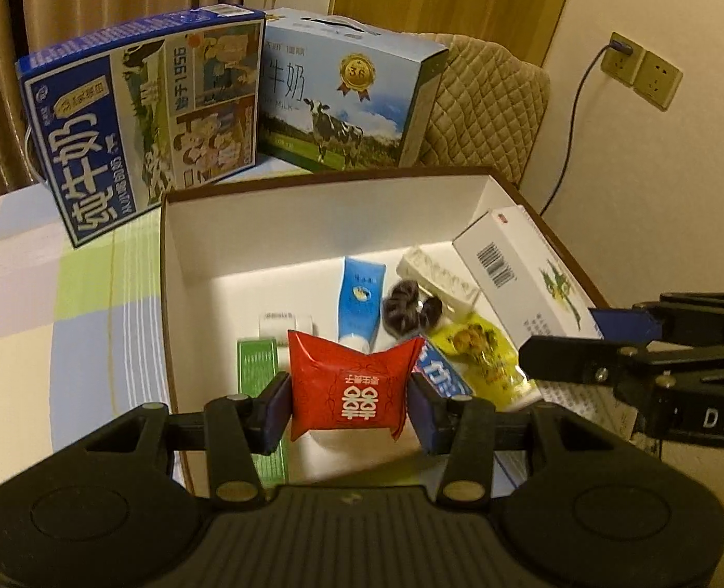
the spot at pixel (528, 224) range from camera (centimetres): 17.1
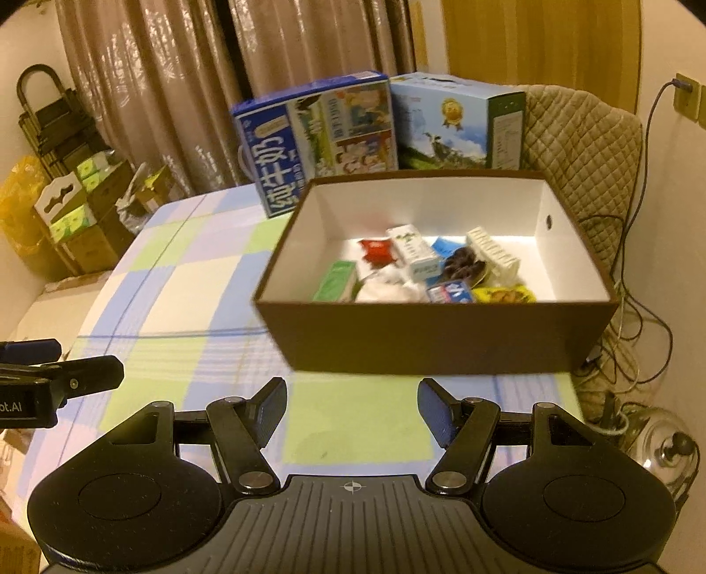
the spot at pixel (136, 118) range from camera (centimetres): 133.4
